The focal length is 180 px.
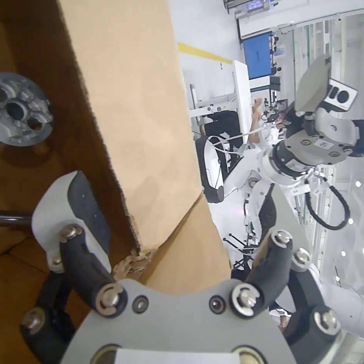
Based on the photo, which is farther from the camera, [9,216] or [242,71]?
[242,71]

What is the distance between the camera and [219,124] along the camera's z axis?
228.9 centimetres

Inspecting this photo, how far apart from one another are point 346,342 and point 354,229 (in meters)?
3.24

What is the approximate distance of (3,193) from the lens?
16.2 cm

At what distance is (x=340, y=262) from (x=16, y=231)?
8.28 metres

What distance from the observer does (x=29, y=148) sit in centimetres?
18.3

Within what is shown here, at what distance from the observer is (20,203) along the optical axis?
0.17 metres

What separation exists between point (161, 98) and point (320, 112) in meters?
0.19

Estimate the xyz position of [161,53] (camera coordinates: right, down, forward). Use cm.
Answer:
(-1.7, -11.0, 15.0)

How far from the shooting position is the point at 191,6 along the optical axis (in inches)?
86.61

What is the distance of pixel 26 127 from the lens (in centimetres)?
13.9

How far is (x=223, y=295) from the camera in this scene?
6.2 cm

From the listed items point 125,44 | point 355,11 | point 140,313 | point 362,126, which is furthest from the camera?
point 355,11

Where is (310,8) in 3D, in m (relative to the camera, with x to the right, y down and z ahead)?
(3.140, -4.242, 3.955)

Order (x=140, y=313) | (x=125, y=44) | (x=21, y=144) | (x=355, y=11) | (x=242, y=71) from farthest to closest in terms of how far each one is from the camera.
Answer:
(x=355, y=11)
(x=242, y=71)
(x=21, y=144)
(x=125, y=44)
(x=140, y=313)

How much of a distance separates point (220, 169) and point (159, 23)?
6.093ft

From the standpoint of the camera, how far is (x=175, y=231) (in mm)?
176

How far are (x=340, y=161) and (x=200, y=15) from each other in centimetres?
332.2

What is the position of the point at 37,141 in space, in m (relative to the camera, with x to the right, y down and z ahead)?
(-0.122, -0.034, 0.147)

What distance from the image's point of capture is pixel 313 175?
279 mm

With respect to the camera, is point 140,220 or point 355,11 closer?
point 140,220

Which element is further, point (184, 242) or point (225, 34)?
point (225, 34)

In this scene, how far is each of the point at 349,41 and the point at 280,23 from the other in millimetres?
2122
